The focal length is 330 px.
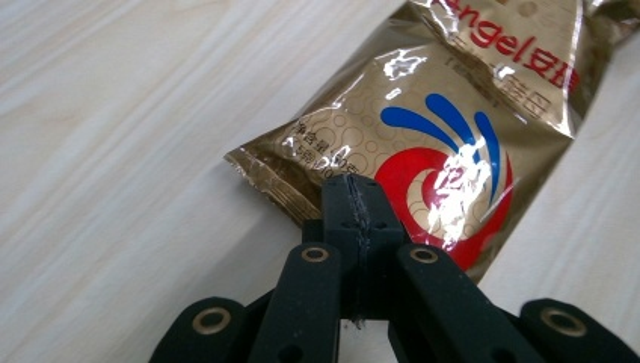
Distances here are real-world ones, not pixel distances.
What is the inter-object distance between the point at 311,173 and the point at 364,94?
3.1 cm

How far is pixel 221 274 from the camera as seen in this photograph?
0.380 feet

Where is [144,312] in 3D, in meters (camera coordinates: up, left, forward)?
(-0.044, 0.059, 0.110)

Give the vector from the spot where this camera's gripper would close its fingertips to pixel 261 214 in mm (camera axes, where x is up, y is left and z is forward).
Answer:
(-5, 32, 10)

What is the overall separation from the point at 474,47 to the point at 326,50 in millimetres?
62

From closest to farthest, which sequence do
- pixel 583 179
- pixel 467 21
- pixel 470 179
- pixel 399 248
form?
pixel 399 248, pixel 470 179, pixel 467 21, pixel 583 179

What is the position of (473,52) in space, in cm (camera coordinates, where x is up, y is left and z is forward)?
(4.6, -5.4, 11.5)

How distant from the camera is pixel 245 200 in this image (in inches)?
4.90

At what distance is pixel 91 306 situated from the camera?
0.357 feet

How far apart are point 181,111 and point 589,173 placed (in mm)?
177

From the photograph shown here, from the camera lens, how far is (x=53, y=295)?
0.109m

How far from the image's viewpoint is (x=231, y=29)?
0.146 meters

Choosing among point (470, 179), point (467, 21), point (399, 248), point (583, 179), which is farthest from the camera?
point (583, 179)

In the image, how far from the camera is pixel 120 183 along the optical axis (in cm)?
12.2

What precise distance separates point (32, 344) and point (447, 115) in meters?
0.150

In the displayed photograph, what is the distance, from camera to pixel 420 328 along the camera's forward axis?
0.201 ft

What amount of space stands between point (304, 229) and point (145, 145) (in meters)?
0.078

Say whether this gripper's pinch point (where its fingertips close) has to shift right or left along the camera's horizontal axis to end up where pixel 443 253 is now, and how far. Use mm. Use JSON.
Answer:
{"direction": "right", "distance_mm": 17}

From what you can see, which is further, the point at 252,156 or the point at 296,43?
the point at 296,43

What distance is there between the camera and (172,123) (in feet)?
0.429

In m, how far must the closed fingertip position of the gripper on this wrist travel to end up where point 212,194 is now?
0.052

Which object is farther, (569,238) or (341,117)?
(569,238)

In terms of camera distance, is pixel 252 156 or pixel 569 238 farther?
pixel 569 238

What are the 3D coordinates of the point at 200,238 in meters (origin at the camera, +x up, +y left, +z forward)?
(-0.020, 0.044, 0.119)

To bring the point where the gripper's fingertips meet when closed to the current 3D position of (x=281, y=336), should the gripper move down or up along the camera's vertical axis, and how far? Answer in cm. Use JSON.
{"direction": "down", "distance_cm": 1.6}

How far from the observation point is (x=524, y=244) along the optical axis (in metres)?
0.130

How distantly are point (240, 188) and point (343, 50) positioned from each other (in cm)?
7.8
